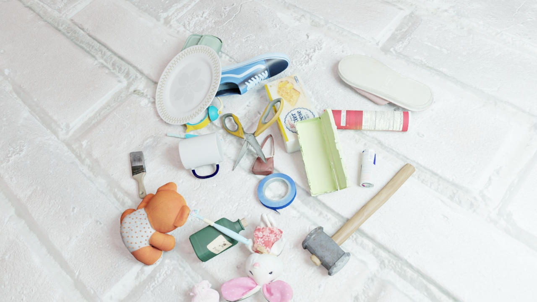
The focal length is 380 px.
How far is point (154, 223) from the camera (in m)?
0.867
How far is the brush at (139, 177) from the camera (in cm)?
102.5
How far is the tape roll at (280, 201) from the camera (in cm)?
93.5
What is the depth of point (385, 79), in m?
0.994
